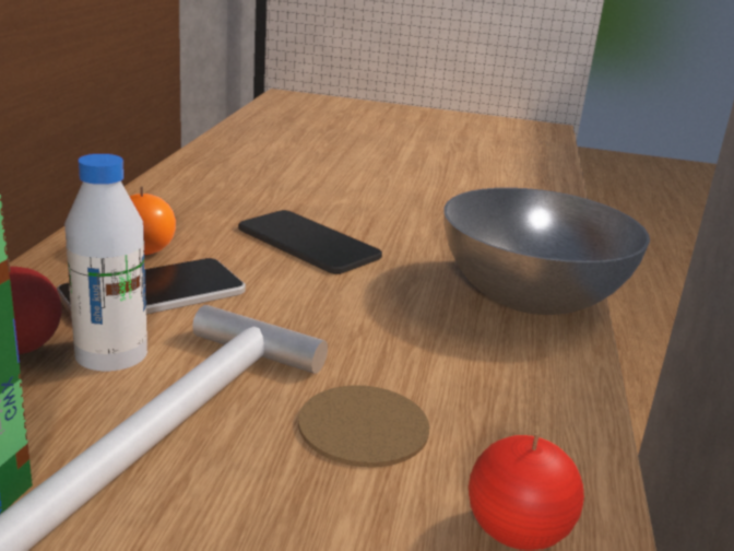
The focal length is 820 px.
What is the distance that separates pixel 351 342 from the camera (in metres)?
0.689

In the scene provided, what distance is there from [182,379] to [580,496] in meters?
0.277

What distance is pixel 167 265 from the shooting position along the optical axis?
780 mm

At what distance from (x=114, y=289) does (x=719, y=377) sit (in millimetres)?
1014

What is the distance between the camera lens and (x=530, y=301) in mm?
725

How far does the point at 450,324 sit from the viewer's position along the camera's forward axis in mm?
735

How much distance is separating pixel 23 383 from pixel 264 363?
17.8cm

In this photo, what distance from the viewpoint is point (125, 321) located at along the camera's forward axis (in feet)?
1.995

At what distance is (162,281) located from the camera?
747mm

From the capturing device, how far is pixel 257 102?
1443mm

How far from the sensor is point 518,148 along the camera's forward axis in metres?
1.304

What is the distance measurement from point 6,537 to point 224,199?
600 mm

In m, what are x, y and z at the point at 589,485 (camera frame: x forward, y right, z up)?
(0.542, 0.147, -0.139)

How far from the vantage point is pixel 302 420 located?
57.5cm

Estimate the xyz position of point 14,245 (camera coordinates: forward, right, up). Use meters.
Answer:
(1.116, -0.483, 0.041)

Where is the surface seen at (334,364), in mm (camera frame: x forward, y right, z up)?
(655, -26, -71)
